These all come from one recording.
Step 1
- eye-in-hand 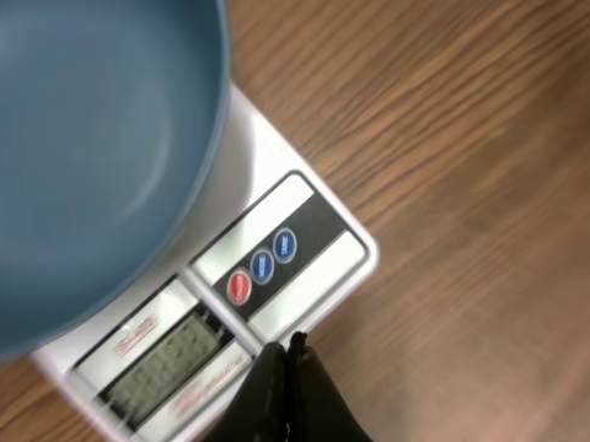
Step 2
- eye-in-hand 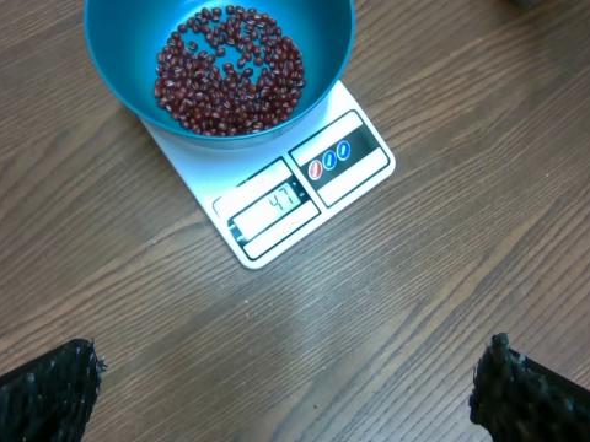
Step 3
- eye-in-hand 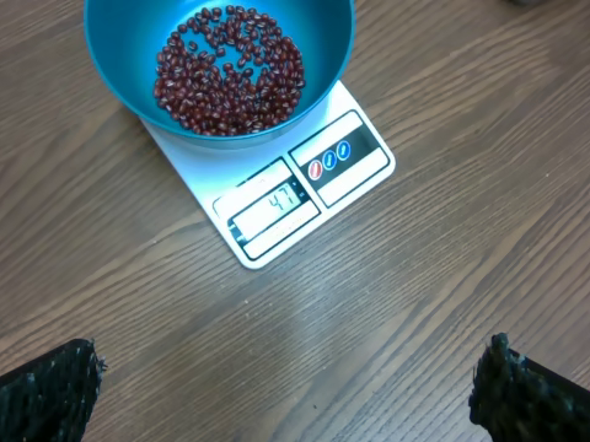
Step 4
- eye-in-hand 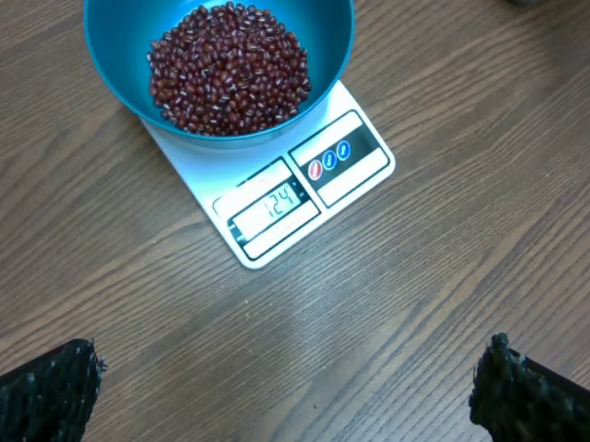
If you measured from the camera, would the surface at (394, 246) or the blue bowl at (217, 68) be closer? the blue bowl at (217, 68)
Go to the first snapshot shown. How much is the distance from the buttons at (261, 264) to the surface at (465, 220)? about 4.3 inches
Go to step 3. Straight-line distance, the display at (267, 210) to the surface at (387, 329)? about 5.4 inches
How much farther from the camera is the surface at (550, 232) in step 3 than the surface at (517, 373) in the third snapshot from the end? 10.5 inches
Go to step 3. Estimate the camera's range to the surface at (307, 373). about 12.2 inches
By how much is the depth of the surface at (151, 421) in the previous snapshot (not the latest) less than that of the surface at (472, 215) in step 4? 1.9 inches
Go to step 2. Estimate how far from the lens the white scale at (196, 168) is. about 12.2 inches
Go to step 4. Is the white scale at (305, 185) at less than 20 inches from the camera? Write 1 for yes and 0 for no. 1
